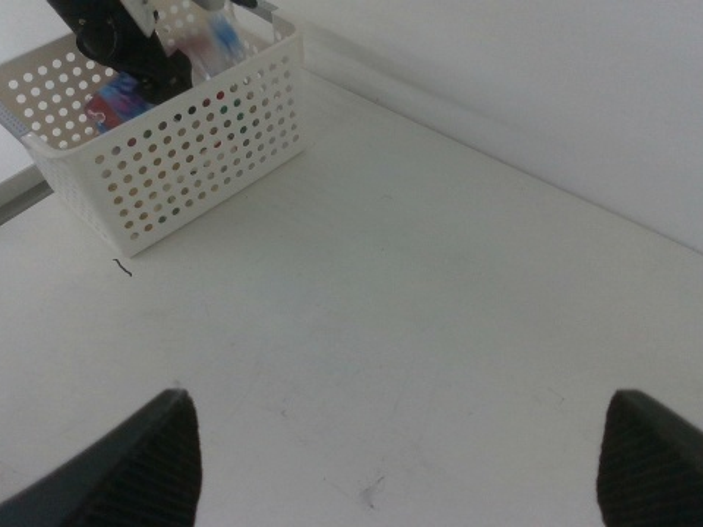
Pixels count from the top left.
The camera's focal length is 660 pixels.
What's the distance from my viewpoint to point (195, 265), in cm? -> 62.9 centimeters
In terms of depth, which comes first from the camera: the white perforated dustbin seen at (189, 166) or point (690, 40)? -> point (690, 40)
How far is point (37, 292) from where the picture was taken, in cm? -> 61.8 centimeters
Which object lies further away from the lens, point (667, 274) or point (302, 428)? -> point (667, 274)
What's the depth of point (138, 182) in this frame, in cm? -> 58.4 centimeters
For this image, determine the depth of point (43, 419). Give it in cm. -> 52.7 centimeters
